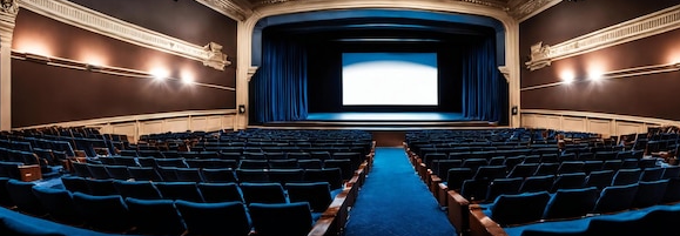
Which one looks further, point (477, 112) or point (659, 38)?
point (477, 112)

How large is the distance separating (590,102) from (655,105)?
1.94 m

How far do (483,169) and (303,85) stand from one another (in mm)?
14629

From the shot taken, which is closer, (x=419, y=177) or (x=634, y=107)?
(x=419, y=177)

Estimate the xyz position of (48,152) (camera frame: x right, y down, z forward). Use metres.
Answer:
(-3.54, 0.41, 4.56)

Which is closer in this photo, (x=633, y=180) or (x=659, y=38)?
(x=633, y=180)

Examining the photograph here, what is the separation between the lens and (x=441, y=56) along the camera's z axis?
18.5 metres

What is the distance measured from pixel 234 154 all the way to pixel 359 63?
13.5 meters

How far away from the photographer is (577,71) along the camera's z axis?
11.0m

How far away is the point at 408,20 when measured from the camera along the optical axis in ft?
44.6

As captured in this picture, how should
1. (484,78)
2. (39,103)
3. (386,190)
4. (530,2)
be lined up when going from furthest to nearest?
(484,78), (530,2), (39,103), (386,190)

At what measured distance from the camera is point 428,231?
308 centimetres

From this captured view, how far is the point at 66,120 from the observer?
27.1 ft

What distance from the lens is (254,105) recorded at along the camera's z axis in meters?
14.3

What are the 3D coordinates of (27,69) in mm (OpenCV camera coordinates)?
(-6237, -963, 7483)

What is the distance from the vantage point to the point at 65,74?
823cm

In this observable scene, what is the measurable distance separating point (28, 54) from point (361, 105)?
12935mm

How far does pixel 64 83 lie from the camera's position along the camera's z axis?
8.22 m

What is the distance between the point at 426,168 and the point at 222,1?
10526 millimetres

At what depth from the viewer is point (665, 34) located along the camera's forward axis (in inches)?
327

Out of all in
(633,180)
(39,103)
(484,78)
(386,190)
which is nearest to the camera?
(633,180)

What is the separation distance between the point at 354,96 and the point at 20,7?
12.6m

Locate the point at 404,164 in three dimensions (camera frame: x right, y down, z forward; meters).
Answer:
(1.29, 0.94, 7.31)
